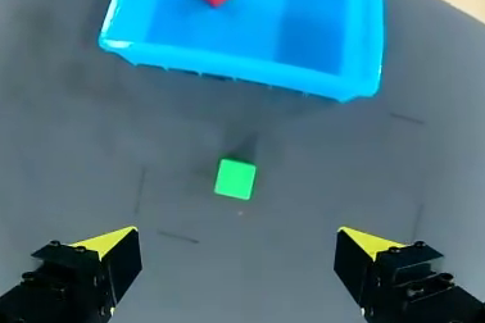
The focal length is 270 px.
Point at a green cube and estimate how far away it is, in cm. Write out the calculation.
Position in the image: (236, 178)
Opposite edges: (217, 175), (254, 182)
Span in the image = sqrt((254 - 217)**2 + (182 - 175)**2) = 38 px
Real span ~ 3.1 cm
Depth = focal length * real span / span in the image = 270 * 3.1 / 38 = 22.0 cm
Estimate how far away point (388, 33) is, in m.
0.26
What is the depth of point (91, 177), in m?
0.26
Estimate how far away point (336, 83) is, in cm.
18.7
